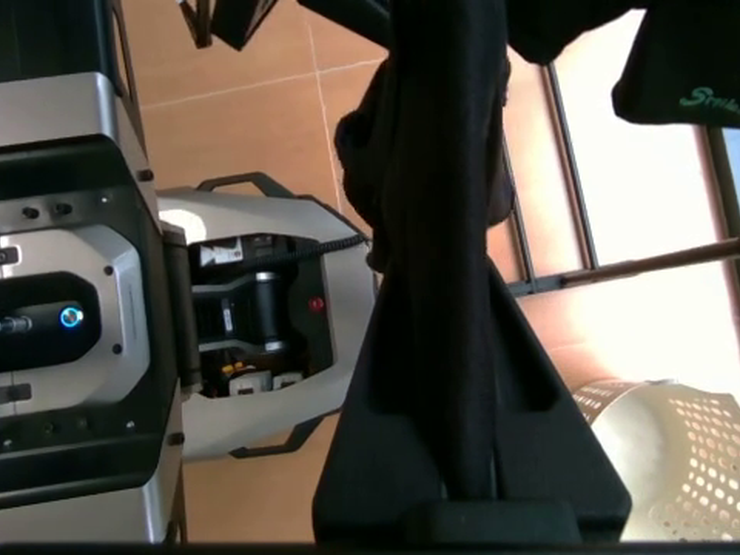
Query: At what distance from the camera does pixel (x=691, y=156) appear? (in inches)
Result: ~48.7 in
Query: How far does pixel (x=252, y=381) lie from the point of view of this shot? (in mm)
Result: ~1114 mm
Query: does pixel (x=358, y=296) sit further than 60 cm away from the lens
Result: yes
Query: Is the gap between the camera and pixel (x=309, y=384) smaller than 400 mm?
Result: no
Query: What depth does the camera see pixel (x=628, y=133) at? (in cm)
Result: ~125.0 cm
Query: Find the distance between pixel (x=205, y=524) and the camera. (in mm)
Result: ~1297 mm
